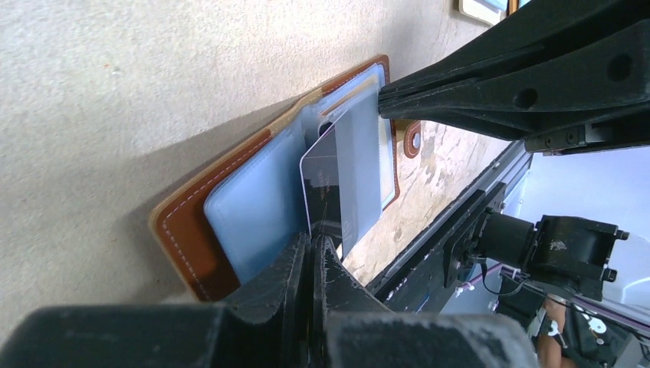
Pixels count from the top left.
Less than 7 cm between the lens and the surface at (336, 70)?
No.
Give me the depth of the surface at (209, 41). Report lengths in centimeters. No need to be exact.
11
which is deeper the surface at (546, 254) or the surface at (346, 31)
surface at (546, 254)
